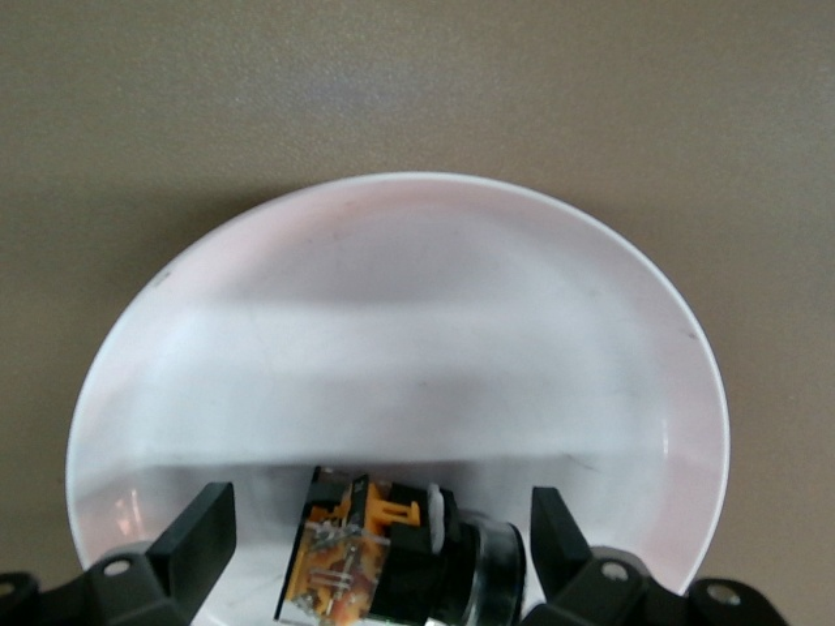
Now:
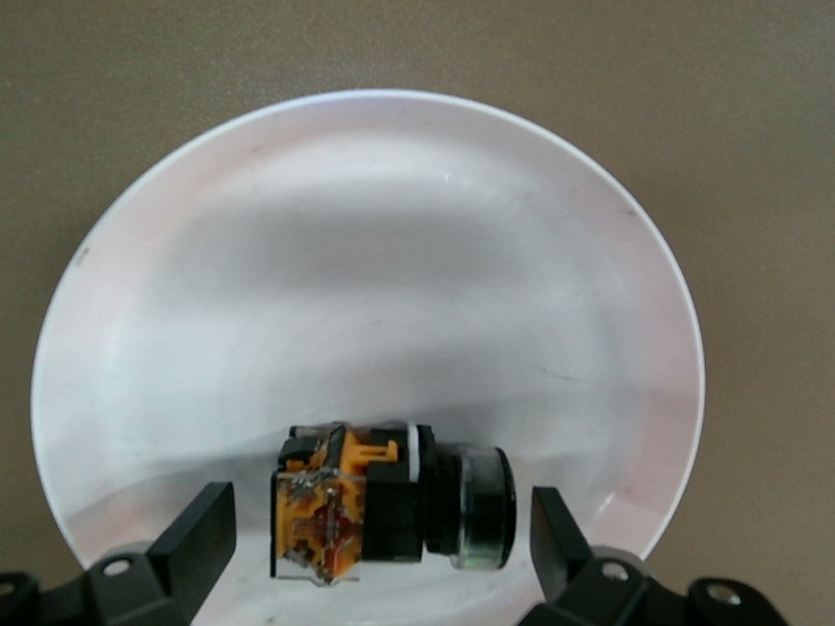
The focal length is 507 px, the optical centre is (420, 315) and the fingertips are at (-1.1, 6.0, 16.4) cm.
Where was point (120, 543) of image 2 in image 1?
[122, 541]
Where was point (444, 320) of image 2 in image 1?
[485, 392]
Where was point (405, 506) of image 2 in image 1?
[422, 575]
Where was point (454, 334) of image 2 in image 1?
[492, 407]
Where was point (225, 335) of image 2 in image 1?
[272, 368]
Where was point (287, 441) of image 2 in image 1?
[313, 484]
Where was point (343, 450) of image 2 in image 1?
[367, 504]
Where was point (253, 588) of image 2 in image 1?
[241, 615]
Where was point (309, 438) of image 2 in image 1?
[335, 485]
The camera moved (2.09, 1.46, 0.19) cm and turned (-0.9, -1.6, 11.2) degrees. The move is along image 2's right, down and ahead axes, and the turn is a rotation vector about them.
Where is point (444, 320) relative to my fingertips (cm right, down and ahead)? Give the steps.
In image 1: (485, 392)
Lens distortion: small
With the camera's turn undone = (485, 392) rotated by (0.9, 1.6, -11.2) degrees = (512, 369)
Parallax in x = 512 - 444 = 68 px
Pixels from centre = 512 - 420 = 92 px
Depth = (focal length × move right - pixels from centre × move ahead) / parallax = (507 × 2.09 - 92 × 0.19) / 68 = (1059.63 - 17.48) / 68 = 1042.15 / 68 = 15.3 cm
Right of the camera = (x - centre x) × depth / focal length = (444 - 420) × 15.3 / 507 = 0.7 cm
Down from the camera = (y - centre y) × depth / focal length = (320 - 315) × 15.3 / 507 = 0.2 cm
Offset = (right, down, depth) - fingertips = (0.7, 0.2, 15.3) - (-1.1, 6.0, 16.4) = (1.8, -5.8, -1.1) cm
Between the fingers? no
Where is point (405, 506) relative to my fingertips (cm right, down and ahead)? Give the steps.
In image 1: (422, 575)
Lens distortion: small
With the camera's turn undone = (422, 575) rotated by (0.9, 1.6, -11.2) degrees = (485, 559)
Parallax in x = 485 - 405 = 80 px
Pixels from centre = 485 - 420 = 65 px
Depth = (focal length × move right - pixels from centre × move ahead) / parallax = (507 × 2.09 - 65 × 0.19) / 80 = (1059.63 - 12.35) / 80 = 1047.28 / 80 = 13.1 cm
Right of the camera = (x - centre x) × depth / focal length = (405 - 420) × 13.1 / 507 = -0.4 cm
Down from the camera = (y - centre y) × depth / focal length = (506 - 315) × 13.1 / 507 = 4.9 cm
Offset = (right, down, depth) - fingertips = (-0.4, 4.9, 13.1) - (-1.1, 6.0, 16.4) = (0.7, -1.1, -3.3) cm
Between the fingers? maybe
